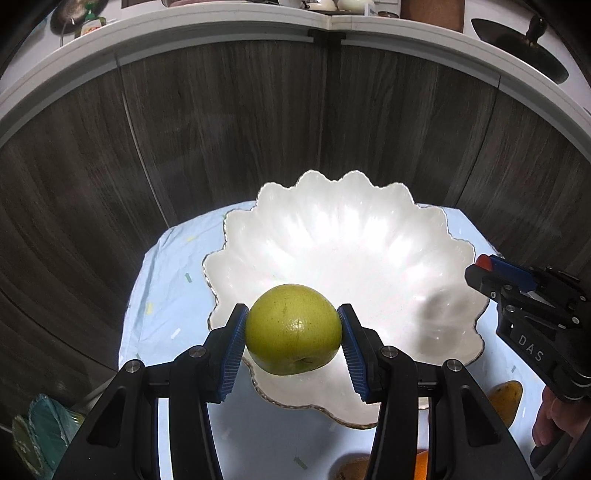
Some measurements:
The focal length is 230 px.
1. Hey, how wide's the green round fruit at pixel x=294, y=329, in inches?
2 inches
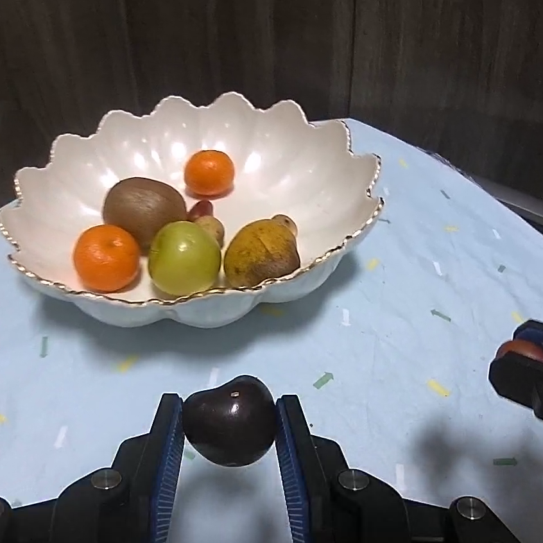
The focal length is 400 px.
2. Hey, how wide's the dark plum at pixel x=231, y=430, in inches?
1 inch
